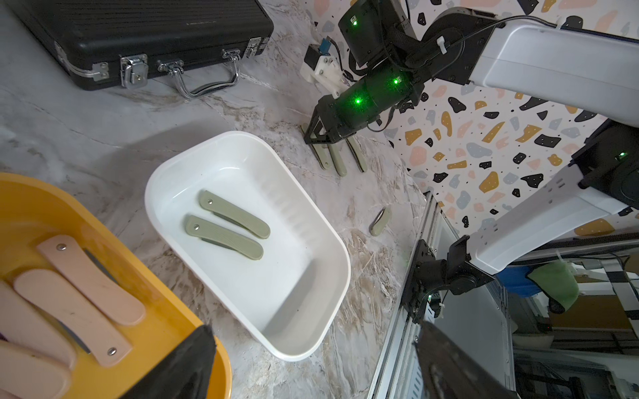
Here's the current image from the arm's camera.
To reach the yellow tub at pixel 167,322 from the image centre, should the gripper move towards or away from the image's left edge?
towards
Measured horizontally, which side edge of the photo is a shorter distance from the yellow tub at pixel 167,322: right or left?
left
